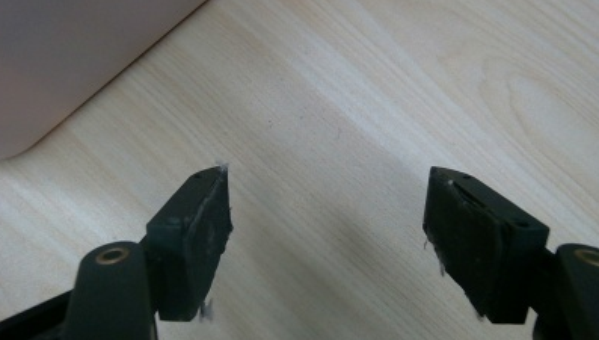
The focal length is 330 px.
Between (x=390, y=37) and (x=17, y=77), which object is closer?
(x=17, y=77)

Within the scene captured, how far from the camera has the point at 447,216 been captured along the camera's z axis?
84mm

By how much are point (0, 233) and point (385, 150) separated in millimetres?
151

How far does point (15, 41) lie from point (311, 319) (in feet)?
0.42

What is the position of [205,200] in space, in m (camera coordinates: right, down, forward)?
(-0.022, 0.007, 0.077)

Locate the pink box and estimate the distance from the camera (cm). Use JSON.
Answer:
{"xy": [62, 53], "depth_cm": 10.6}

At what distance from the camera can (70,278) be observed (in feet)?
0.39

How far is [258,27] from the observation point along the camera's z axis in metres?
0.14

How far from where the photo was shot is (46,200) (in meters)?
0.12

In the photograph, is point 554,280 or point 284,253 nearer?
point 554,280

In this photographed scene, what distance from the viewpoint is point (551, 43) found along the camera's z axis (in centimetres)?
15.8

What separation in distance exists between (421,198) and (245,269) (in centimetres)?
7.7

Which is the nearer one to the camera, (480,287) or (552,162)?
(480,287)

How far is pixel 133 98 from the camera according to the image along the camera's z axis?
134 mm

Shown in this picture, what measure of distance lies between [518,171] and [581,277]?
0.10 meters

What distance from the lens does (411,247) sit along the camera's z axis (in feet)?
0.43

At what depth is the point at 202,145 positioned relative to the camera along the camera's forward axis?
0.435ft

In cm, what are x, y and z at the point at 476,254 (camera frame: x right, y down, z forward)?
(4.0, 1.9, 7.3)
